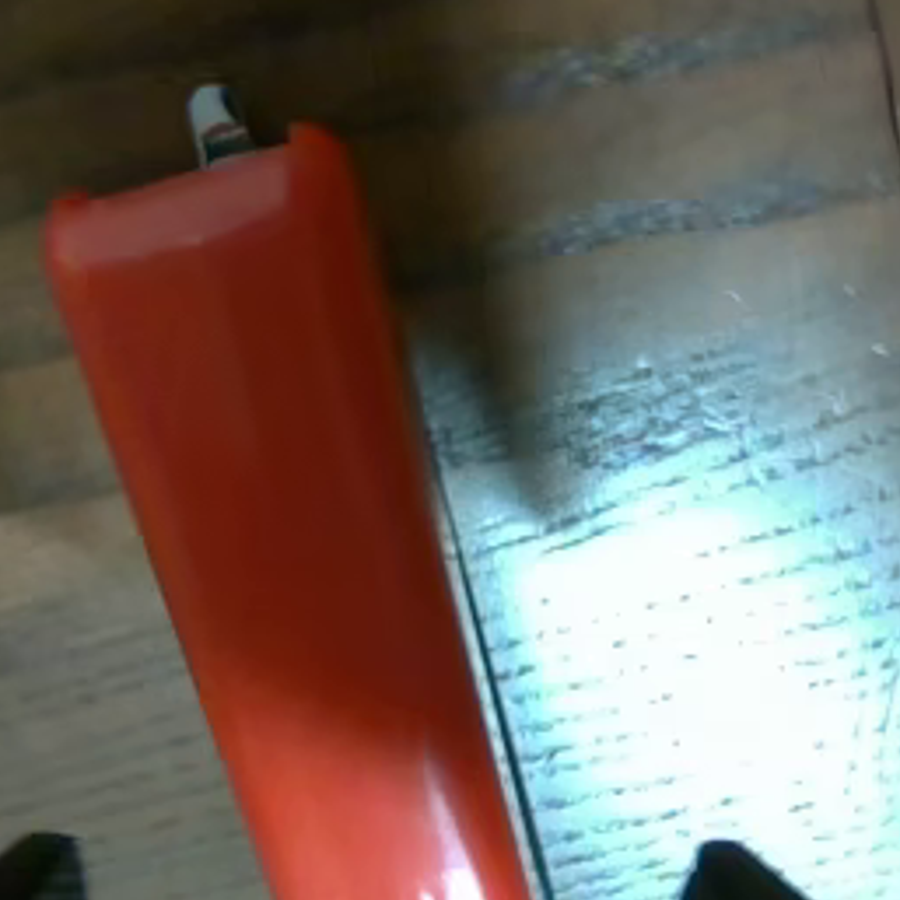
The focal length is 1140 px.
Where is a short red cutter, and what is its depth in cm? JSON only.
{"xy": [295, 565], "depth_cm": 8.2}
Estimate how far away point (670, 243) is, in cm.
10.4
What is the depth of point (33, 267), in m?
0.106
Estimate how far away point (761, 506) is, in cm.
11.6
